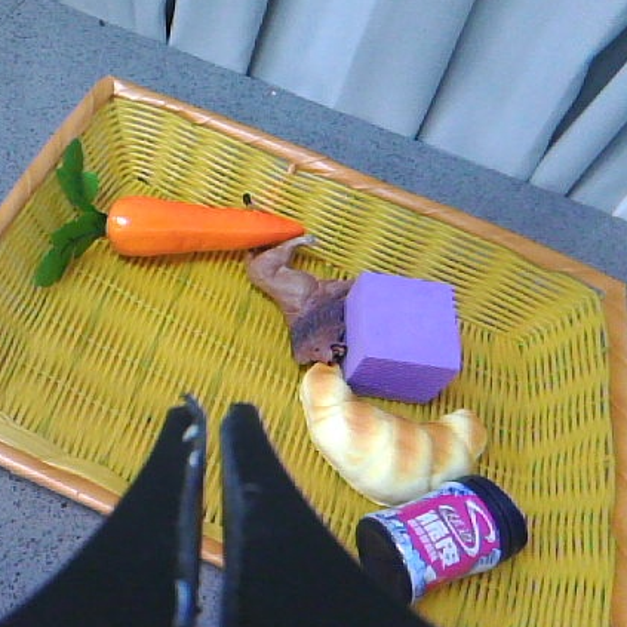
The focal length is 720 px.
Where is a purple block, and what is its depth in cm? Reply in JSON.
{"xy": [402, 334], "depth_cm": 43.9}
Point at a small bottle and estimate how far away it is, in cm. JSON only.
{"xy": [458, 531], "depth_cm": 38.1}
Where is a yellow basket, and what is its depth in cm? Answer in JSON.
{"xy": [57, 380], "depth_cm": 43.7}
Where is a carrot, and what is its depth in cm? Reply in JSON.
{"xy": [141, 224], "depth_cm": 47.7}
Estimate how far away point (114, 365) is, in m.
0.455
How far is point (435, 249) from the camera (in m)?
0.508
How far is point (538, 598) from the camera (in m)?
0.398
